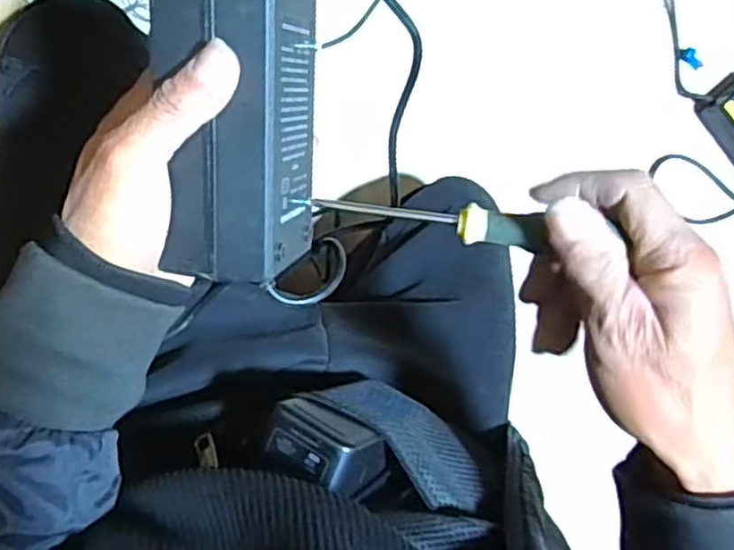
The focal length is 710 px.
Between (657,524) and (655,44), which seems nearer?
(657,524)

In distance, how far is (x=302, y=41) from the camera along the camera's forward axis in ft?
1.101

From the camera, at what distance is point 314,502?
0.336 m

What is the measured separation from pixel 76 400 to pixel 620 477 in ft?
0.860

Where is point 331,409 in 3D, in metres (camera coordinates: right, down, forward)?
(-0.020, 0.076, 0.403)

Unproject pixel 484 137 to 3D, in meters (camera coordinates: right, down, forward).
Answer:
(0.168, -0.199, 1.007)

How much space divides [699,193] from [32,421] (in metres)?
0.918

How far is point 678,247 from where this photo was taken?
0.979 feet

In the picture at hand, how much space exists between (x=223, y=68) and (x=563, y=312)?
7.71 inches

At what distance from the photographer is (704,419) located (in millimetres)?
303

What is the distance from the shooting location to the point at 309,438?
38.2 centimetres

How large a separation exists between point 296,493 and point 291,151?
0.165 m

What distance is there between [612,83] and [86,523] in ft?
2.835

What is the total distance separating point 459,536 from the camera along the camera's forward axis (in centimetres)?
39.6

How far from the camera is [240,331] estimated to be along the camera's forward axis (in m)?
0.527

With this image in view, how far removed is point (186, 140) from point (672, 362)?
229 millimetres

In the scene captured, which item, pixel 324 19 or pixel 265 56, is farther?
pixel 324 19

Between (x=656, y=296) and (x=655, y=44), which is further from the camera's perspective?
(x=655, y=44)

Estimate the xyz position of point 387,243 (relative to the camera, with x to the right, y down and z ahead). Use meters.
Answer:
(0.020, -0.032, 0.698)

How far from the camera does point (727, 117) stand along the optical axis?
2.981ft

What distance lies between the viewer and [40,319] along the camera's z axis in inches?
11.90
